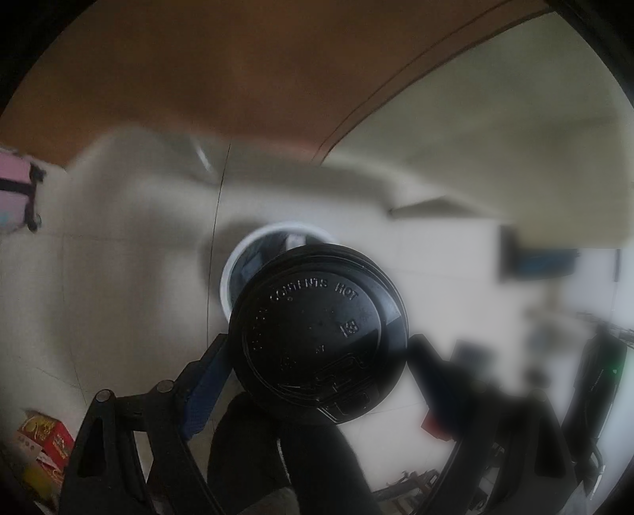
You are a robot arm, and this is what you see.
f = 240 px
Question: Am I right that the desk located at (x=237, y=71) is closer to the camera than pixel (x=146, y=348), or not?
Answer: yes

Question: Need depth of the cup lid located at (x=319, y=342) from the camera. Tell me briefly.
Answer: About 10 centimetres from the camera.

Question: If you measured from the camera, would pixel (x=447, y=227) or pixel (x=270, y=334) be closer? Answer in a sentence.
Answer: Pixel (x=270, y=334) sits closer.

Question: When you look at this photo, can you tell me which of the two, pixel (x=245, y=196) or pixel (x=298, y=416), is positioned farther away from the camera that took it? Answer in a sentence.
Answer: Pixel (x=245, y=196) is the more distant one.

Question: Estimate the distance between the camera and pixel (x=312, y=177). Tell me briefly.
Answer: Approximately 74 centimetres.

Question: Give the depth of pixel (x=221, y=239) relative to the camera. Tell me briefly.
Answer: Estimated at 69 centimetres.

